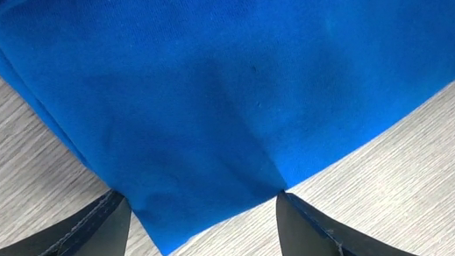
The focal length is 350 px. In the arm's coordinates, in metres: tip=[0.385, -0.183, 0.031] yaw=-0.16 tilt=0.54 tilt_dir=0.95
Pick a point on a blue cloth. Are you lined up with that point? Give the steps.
Blue cloth: at (206, 73)
Spot straight below the gripper: (200, 192)
Offset right in the picture ≈ 0.002 m
Offset up in the picture ≈ 0.053 m
Picture right, in the arm's axes = (cos(yaw), sin(yaw)) = (cos(-0.16), sin(-0.16)) = (0.987, -0.159)
Picture up, in the arm's axes = (-sin(yaw), cos(yaw)) = (0.159, 0.987)
Move = offset right × picture right + offset up × picture up = 0.002 × (0.987, -0.159) + 0.053 × (0.159, 0.987) = (0.010, 0.052) m
Goal = tip + move = (0.385, -0.183) + (0.010, 0.052) = (0.395, -0.131) m
Length of the move = √(0.010² + 0.052²) = 0.053 m
Lined up (within 0.02 m)? 0.053 ≥ 0.02, so no
